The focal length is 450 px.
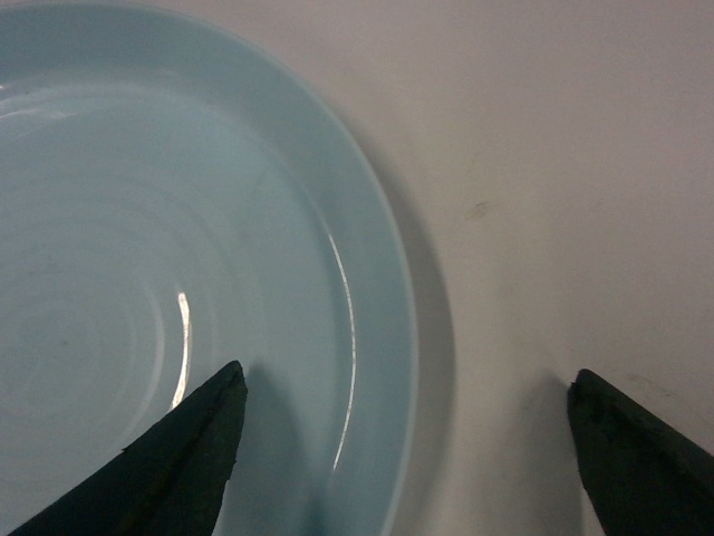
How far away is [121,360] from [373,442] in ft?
0.210

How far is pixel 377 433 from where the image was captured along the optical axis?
0.326 ft

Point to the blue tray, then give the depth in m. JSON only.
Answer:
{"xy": [145, 257], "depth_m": 0.115}

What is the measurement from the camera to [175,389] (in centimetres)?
10.6

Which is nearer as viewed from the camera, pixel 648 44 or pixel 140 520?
pixel 140 520

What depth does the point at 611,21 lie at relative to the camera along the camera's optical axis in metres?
0.130

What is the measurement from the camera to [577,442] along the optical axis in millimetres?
95

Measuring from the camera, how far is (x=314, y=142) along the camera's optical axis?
11.3 centimetres

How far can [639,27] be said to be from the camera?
5.09 inches

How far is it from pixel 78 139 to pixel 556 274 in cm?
13.4

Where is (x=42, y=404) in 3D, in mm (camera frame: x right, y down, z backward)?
(-77, 31, -107)

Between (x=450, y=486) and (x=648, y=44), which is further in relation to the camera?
(x=648, y=44)

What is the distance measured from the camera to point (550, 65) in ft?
0.419

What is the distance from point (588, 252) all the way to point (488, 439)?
0.175 ft

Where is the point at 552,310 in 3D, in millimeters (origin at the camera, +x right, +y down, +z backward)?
(47, 8, -110)

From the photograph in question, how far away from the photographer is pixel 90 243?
117mm

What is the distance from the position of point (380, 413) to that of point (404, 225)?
0.047m

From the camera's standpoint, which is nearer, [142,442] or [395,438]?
[142,442]
